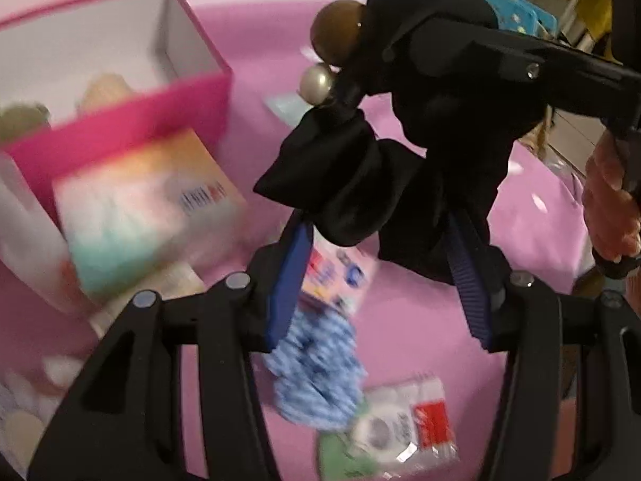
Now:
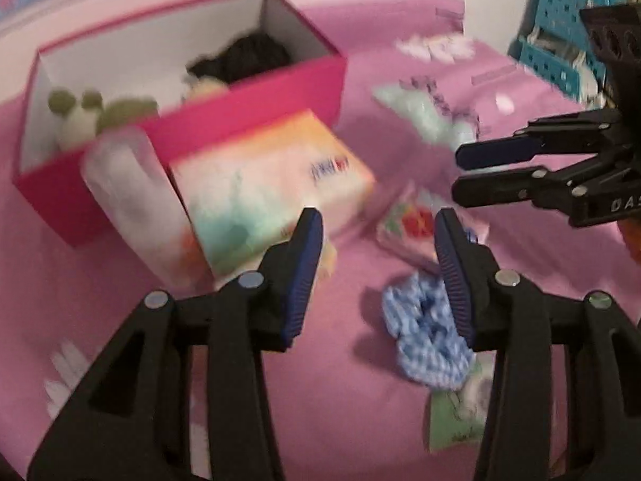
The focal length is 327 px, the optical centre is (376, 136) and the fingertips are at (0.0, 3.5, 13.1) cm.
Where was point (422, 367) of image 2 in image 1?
[301, 411]
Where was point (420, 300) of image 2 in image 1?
[299, 340]
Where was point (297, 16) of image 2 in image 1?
[192, 20]
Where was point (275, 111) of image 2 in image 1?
[154, 129]
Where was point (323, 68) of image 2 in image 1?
[205, 83]
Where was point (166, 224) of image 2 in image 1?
[45, 252]
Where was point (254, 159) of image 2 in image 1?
[128, 183]
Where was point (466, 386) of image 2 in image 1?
[355, 426]
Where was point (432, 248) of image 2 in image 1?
[311, 286]
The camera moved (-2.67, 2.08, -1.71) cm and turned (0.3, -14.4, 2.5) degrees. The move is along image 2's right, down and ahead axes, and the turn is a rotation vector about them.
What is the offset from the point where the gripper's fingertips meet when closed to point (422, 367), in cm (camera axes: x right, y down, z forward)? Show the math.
Match in image 1: (301, 411)
Lens distortion: too large to triangulate
Estimated depth ≈ 14.6 cm
Right of the camera ≈ 2.5 cm
Down from the camera ≈ 12.7 cm
Offset = (right, down, depth) - fingertips = (2.5, 12.7, 14.6) - (0.0, 3.5, 13.1) = (2.5, 9.2, 1.5) cm
If I closed now, would that point be between the fingertips? no
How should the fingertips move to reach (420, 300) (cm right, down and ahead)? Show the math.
Match in image 1: (299, 340)
Lens distortion: too large to triangulate
Estimated depth ≈ 19.2 cm
Right of the camera ≈ 2.8 cm
Down from the camera ≈ 10.7 cm
Offset = (right, down, depth) - fingertips = (2.8, 10.7, 19.2) - (0.0, 3.5, 13.1) = (2.8, 7.2, 6.1) cm
If I closed now, would that point be between the fingertips? no
